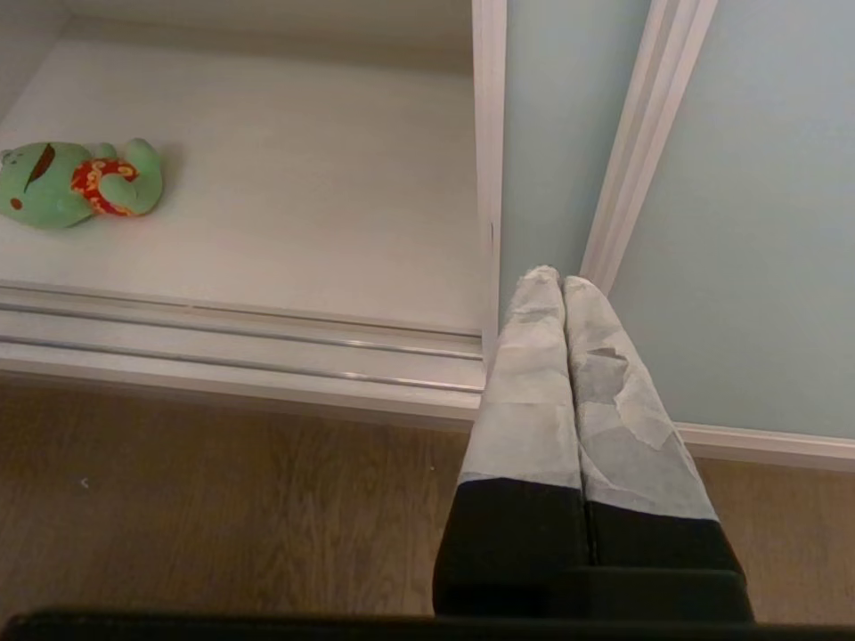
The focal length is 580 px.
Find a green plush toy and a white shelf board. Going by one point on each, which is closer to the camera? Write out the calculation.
Green plush toy: pixel (60, 183), depth ≈ 65.9 cm
White shelf board: pixel (313, 221), depth ≈ 73.2 cm
Depths: 65.9 < 73.2
Answer: green plush toy
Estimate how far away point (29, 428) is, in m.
0.679
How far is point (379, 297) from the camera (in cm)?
68.9
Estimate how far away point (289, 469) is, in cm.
67.1
